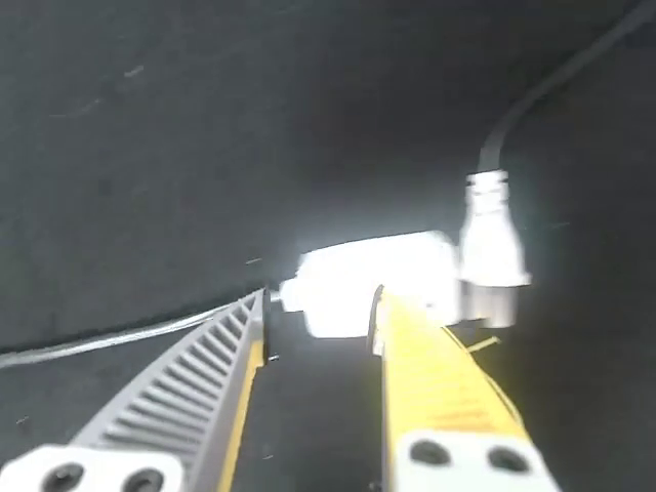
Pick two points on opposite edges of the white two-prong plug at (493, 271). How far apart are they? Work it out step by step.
Real span: about 5.8 cm
Edges: (483, 172), (500, 327)
Span in the image = sqrt((500 - 483)^2 + (327 - 172)^2) = 156 px
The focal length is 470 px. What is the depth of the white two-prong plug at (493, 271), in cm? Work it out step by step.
Depth = focal length * real span / span in the image = 470 * 5.8 / 156 = 17.5 cm
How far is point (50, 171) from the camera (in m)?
0.160
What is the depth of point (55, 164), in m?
0.159
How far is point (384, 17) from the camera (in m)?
0.155
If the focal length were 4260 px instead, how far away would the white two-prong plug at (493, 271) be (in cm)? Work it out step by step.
Depth = focal length * real span / span in the image = 4260 * 5.8 / 156 = 158.4 cm
